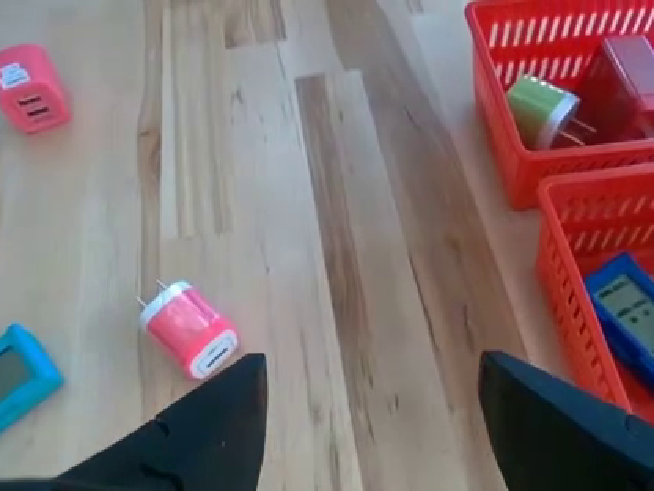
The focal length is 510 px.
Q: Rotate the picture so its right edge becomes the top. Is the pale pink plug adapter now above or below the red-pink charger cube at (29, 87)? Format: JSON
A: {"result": "above"}
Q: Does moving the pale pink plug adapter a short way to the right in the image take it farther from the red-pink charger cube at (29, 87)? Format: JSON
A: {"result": "yes"}
